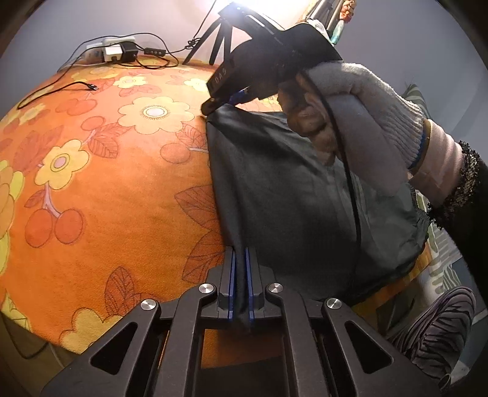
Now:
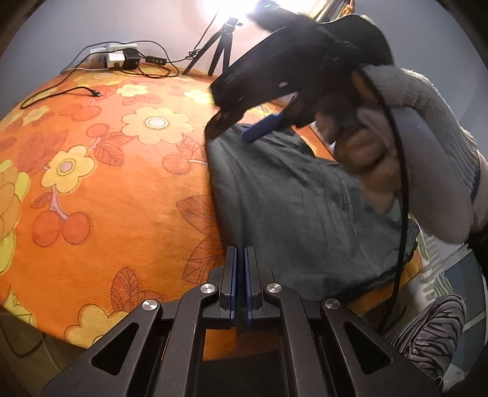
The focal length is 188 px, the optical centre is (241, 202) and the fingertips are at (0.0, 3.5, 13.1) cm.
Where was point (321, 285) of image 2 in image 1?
[333, 280]
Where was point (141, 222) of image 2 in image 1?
[137, 218]
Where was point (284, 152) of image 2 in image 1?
[292, 138]
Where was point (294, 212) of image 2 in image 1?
[304, 201]
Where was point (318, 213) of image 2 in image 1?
[330, 202]
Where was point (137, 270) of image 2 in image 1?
[132, 270]
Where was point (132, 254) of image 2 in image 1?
[127, 253]
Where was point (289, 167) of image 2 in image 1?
[298, 154]
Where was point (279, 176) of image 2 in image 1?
[287, 163]
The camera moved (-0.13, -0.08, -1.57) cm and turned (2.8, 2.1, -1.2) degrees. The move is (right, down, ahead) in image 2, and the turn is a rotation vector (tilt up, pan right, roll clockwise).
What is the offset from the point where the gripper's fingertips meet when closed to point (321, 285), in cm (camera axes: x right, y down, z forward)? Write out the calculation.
In image 1: (333, 280)
Lens distortion: too large to triangulate
Depth by eye: about 15.7 cm
Right of the camera: about 7.8 cm
Down from the camera: about 8.0 cm
From the fingertips = (right, down, depth) - fingertips = (7.8, 8.0, 15.7) - (0.0, 3.5, 13.1) = (7.8, 4.5, 2.6) cm
Would closing now pinch that exact spot? no
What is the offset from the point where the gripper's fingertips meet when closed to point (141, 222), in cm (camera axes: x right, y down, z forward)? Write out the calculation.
In image 1: (137, 218)
Lens distortion: large, but it mostly cancels out here
With the camera's turn undone = (137, 218) rotated by (-2.8, -2.1, 1.2) degrees = (127, 225)
Disparity in x = 127 - 141 = -14 px
Pixels from centre = 127 - 241 = -114 px
Depth = (focal length * move right - pixels from centre * move ahead) / disparity = (188 * (-0.13) - (-114) * (-1.57)) / (-14) = (-24.44 - 178.98) / (-14) = -203.42 / (-14) = 14.5 cm
Right of the camera: about -8.6 cm
Down from the camera: about 1.7 cm
From the fingertips = (right, down, depth) - fingertips = (-8.6, 1.7, 14.5) - (0.0, 3.5, 13.1) = (-8.6, -1.8, 1.4) cm
Would closing now pinch that exact spot? no
